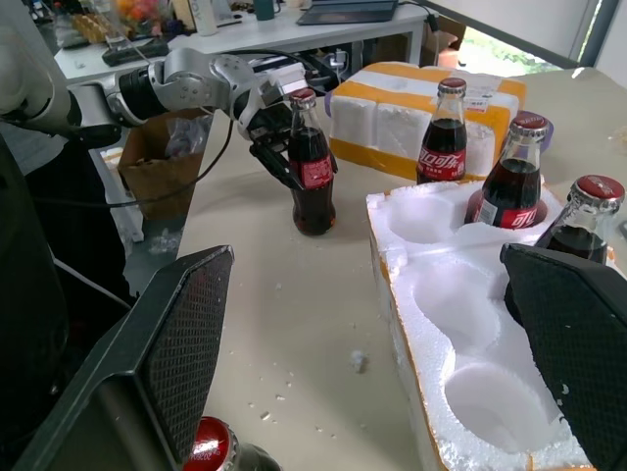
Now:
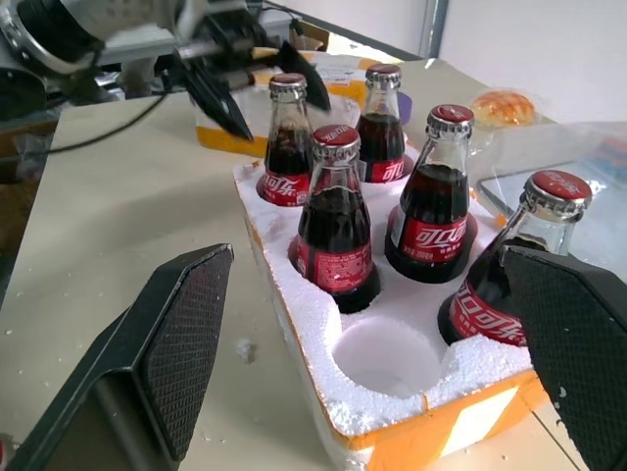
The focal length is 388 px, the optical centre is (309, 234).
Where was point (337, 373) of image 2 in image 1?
[449, 414]
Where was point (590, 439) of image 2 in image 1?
on the gripper
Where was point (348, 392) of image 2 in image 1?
[457, 435]
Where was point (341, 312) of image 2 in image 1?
[456, 354]
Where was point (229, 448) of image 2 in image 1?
[339, 446]
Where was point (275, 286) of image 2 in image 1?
[398, 318]
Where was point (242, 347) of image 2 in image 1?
[355, 358]
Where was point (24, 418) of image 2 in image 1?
hidden
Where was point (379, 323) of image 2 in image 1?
[491, 369]
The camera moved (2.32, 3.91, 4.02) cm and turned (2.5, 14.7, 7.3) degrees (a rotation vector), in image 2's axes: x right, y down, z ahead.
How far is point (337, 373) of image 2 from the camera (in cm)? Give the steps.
In image 1: (449, 414)
Lens distortion: small
Without the rotation = (449, 414) rotated by (-2.5, -14.7, -7.3) degrees = (367, 410)
Shift in y = 410 − 373 = 37 px
Pixels from centre = 410 − 234 = 176 px
Depth = (focal length × move down − pixels from centre × move ahead) / shift = (388 × 3.91 − 176 × 4.02) / 37 = (1517.08 − 707.52) / 37 = 809.56 / 37 = 21.9 cm
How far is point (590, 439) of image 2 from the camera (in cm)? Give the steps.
In image 1: it moves with the camera, so can't triangulate
Estimated depth ≈ 6.7 cm
